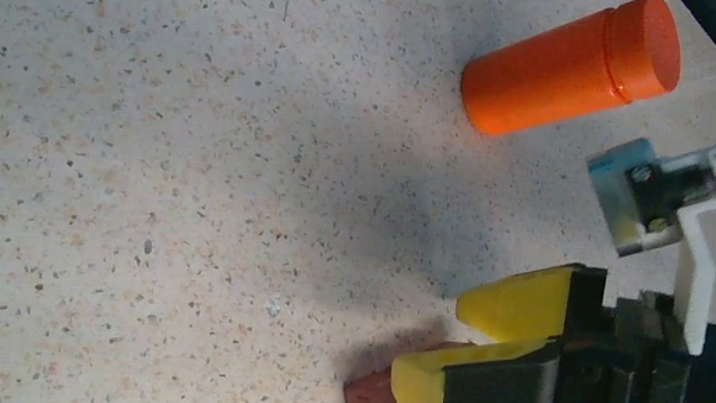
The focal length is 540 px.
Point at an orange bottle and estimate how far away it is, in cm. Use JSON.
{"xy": [613, 59], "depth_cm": 27.3}
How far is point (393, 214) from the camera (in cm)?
30.0
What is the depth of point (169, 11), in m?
0.224
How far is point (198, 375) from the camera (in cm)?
22.3
